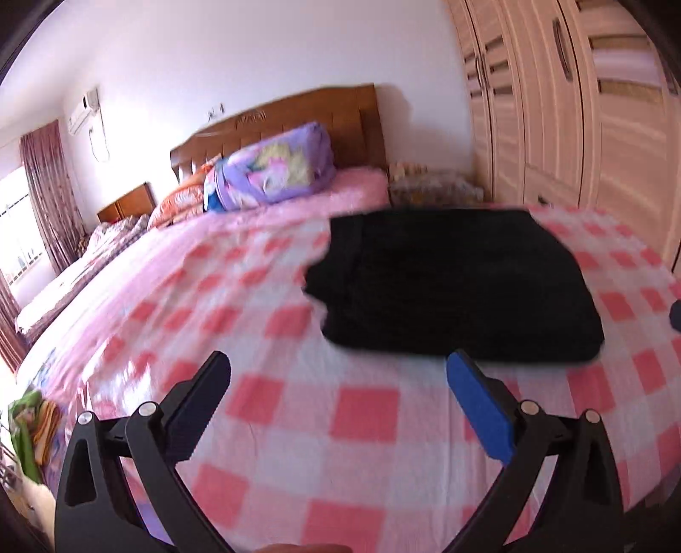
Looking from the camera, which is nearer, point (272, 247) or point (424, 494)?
point (424, 494)

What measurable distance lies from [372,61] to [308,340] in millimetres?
1806

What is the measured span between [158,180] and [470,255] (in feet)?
9.268

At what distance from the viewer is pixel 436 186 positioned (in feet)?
4.445

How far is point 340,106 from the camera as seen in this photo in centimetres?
140.0

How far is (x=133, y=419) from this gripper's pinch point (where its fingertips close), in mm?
100

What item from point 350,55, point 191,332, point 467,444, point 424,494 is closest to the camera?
point 424,494

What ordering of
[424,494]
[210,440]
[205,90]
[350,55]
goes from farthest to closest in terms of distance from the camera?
[205,90]
[350,55]
[210,440]
[424,494]

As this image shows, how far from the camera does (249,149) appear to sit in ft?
4.033

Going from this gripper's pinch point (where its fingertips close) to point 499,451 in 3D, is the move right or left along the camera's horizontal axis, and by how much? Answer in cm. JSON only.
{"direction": "right", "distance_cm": 5.0}

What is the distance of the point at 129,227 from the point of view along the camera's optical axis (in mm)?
2173

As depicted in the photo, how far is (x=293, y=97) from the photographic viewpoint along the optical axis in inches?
56.34

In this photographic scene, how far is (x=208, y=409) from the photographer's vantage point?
84 millimetres

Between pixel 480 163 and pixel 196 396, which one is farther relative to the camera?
pixel 480 163

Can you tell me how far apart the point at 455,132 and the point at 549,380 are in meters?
1.763

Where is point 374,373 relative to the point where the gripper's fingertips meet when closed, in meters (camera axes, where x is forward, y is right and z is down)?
(0.117, 0.035, 0.056)

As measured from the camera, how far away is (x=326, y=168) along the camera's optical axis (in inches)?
52.15

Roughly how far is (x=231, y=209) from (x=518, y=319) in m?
1.376

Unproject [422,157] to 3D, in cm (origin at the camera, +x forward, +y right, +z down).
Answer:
(159.0, 56.6, -84.7)

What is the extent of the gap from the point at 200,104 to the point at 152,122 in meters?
0.669

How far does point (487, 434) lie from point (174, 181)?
8.933 feet

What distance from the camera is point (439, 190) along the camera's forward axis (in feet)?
4.427

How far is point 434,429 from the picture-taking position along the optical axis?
0.185m

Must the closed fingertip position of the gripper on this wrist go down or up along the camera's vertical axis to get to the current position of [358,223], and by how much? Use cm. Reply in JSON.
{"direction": "up", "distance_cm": 11.1}

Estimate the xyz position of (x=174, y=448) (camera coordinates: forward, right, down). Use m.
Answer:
(0.056, -0.051, 0.051)

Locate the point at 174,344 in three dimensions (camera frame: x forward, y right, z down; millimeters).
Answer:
(336, -253, 97)

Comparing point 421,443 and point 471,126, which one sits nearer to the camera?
point 421,443
